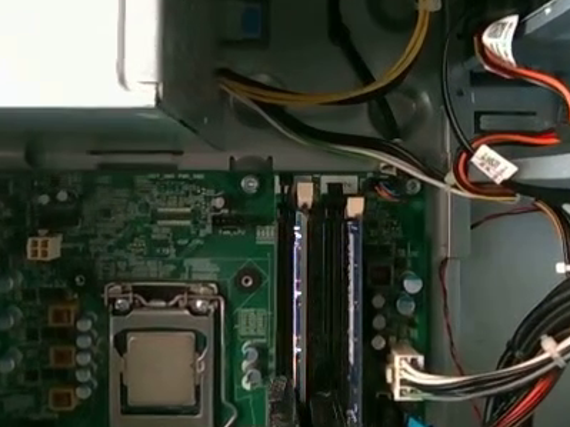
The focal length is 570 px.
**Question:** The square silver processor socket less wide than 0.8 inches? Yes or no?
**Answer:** No.

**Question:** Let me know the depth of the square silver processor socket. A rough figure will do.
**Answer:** Approx. 10 inches.

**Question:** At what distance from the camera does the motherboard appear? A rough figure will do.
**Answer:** Approx. 10 inches.

